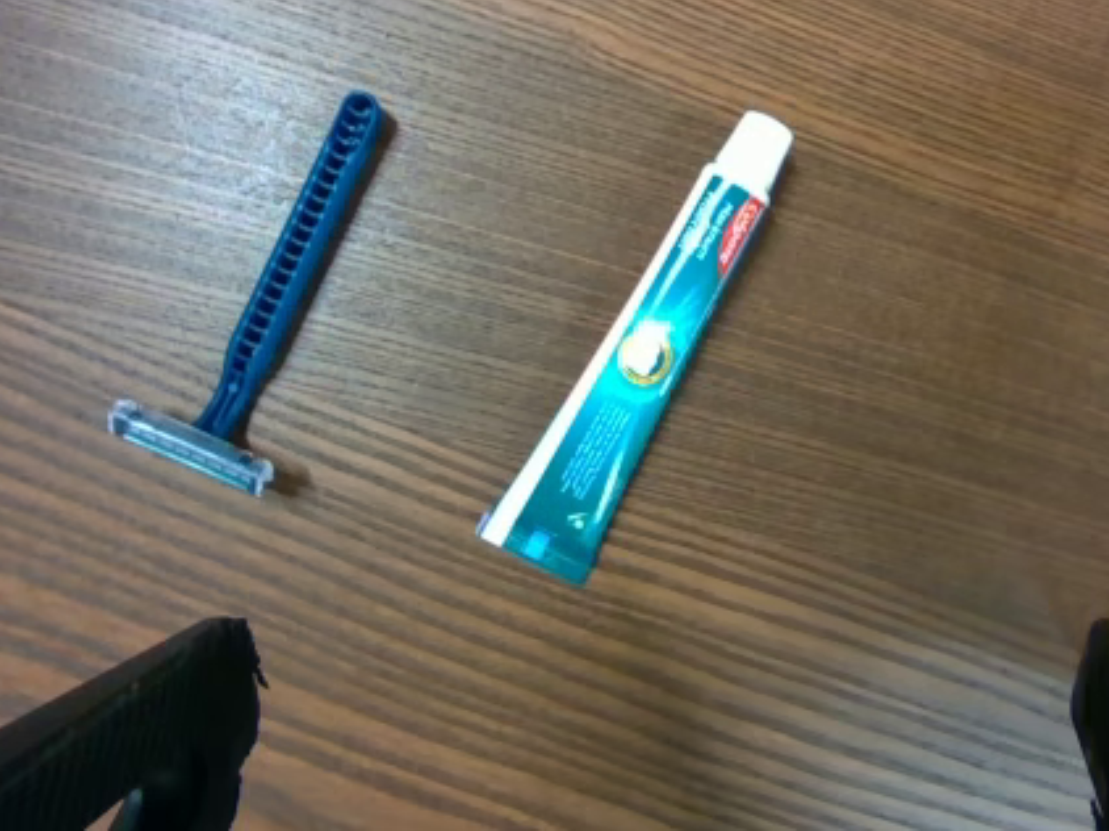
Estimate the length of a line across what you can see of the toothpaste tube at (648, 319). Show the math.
Physical span ≈ 14.2 cm
Edge pixels: (529, 559), (751, 115)
Span in pixels = sqrt((751 - 529)^2 + (559 - 115)^2) = 496 px
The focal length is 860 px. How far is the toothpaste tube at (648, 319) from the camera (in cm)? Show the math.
Depth = focal length * physical span / span in pixels = 860 * 14.2 / 496 = 24.6 cm
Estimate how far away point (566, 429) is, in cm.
24.1
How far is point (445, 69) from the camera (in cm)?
24.9
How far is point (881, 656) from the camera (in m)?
0.264
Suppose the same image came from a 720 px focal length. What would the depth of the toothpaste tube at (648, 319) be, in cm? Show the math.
Depth = focal length * physical span / span in pixels = 720 * 14.2 / 496 = 20.6 cm
